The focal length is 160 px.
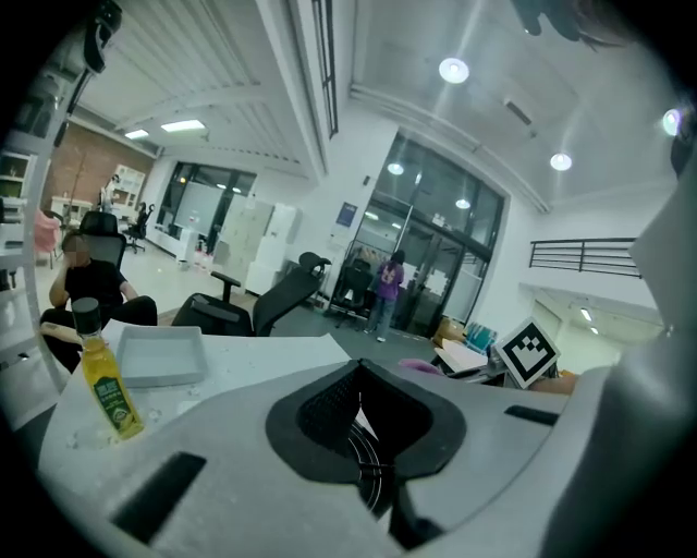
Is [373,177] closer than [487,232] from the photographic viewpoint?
Yes

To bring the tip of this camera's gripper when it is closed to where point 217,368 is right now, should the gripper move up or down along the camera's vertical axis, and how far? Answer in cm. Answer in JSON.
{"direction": "down", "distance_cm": 14.5}

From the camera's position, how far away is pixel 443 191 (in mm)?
3450

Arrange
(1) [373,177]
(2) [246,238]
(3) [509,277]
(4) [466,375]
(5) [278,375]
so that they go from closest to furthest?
(4) [466,375]
(5) [278,375]
(2) [246,238]
(1) [373,177]
(3) [509,277]

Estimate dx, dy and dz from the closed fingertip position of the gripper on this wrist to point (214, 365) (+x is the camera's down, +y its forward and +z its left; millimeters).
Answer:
(141, 169, 327)

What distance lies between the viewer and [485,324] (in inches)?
138.01

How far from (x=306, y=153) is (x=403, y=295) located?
10.694ft

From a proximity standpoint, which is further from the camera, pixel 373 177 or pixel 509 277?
pixel 509 277

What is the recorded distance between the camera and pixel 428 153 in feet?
10.863

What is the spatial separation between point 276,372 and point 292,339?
0.168 meters

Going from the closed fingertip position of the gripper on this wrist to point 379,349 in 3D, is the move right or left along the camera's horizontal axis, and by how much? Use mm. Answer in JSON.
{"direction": "right", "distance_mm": 358}

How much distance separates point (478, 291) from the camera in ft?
12.290

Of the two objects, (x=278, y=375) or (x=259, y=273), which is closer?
(x=278, y=375)

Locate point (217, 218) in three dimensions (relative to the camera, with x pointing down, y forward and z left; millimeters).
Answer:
(-1450, 3097, 3271)

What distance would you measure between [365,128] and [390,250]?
2844mm

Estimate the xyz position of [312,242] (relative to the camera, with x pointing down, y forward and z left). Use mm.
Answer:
(-717, 3073, 838)

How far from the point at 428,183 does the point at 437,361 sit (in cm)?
387.8

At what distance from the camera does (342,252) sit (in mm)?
3140

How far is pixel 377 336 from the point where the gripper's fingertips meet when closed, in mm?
2915

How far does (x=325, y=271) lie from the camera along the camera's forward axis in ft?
10.249

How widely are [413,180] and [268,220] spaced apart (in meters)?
3.217

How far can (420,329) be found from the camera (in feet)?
12.235

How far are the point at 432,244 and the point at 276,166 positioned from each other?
12.536 ft

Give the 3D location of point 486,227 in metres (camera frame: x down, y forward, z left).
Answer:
(-1.411, 3.641, -3.506)

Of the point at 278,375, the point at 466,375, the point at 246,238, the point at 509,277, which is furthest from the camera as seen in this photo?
the point at 509,277

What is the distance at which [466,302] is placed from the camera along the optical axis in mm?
3797

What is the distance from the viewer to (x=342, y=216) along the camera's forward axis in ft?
10.107
